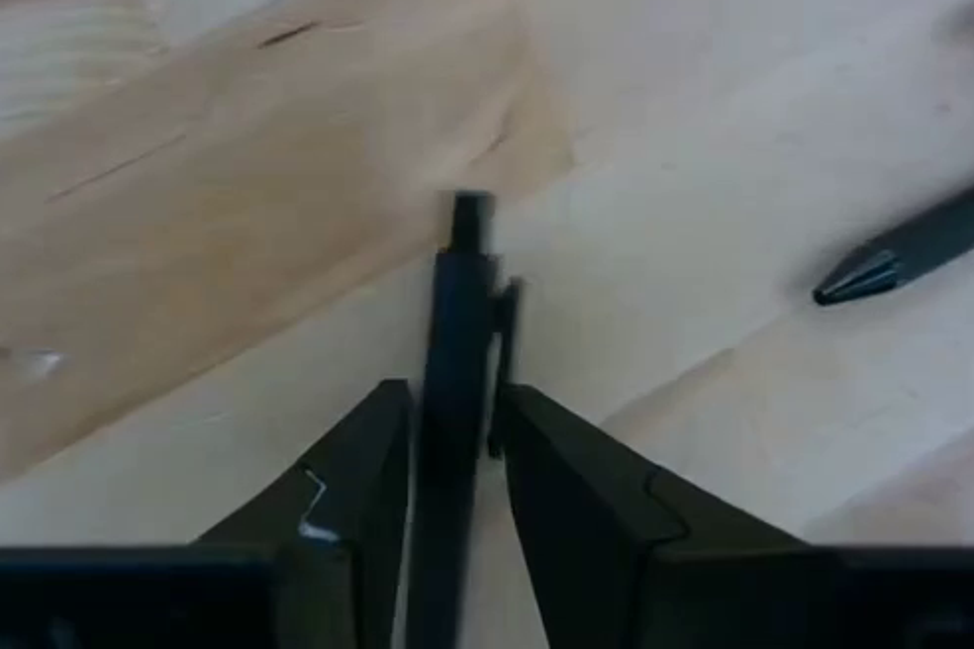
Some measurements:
The lateral and vertical move bringing the gripper in line with the dark pen at column 448, row 402 is 0.2 cm left and 0.6 cm up.
